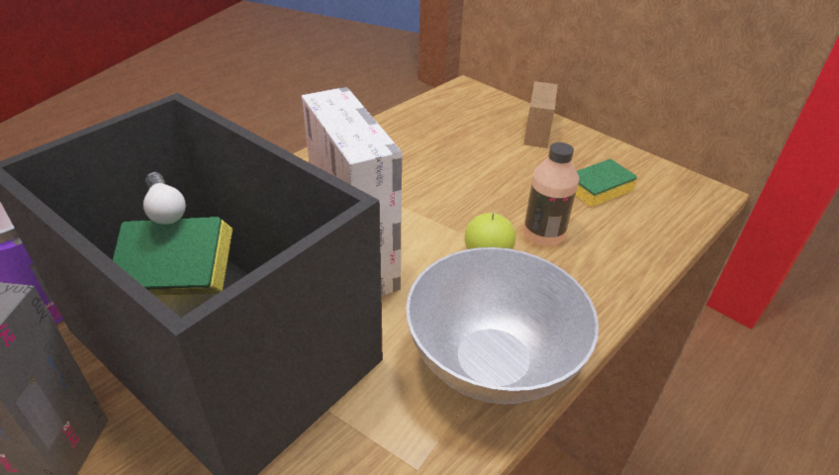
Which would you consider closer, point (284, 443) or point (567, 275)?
point (284, 443)

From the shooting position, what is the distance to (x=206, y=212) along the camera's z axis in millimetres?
736

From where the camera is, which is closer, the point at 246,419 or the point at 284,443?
the point at 246,419

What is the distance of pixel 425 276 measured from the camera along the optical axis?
0.65 m

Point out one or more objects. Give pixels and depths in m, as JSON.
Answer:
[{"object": "bulb", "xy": [162, 201], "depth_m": 0.576}, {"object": "bottle", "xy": [551, 197], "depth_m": 0.759}]

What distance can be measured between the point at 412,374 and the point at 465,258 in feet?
0.47

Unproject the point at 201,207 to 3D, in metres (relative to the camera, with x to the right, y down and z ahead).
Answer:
(-0.270, -0.037, 0.733)

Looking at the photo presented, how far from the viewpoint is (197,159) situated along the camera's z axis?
2.225 feet

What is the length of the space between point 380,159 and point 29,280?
39.6 centimetres

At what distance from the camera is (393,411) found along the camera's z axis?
60.5 cm

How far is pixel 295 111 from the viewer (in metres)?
2.96

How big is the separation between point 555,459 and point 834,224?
1666 mm

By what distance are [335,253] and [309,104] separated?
0.25 m

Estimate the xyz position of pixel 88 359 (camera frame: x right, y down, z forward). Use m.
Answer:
(-0.360, 0.133, 0.645)

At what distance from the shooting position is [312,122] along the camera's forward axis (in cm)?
68.4

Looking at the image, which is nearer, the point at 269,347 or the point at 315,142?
the point at 269,347

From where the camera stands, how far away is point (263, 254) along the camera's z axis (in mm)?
690

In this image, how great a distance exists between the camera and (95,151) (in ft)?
1.96
